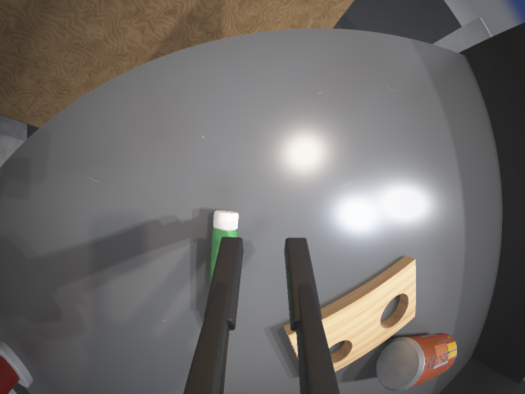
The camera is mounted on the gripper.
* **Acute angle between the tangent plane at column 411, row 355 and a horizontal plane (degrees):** 90 deg
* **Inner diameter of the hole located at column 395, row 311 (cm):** 4.0 cm
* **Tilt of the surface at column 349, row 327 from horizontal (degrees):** 0 deg
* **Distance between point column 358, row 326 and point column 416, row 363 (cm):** 9.1 cm
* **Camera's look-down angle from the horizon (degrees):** 79 deg
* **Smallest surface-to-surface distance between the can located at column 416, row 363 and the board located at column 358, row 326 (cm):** 1.4 cm
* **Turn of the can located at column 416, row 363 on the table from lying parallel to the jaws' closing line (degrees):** 22 deg
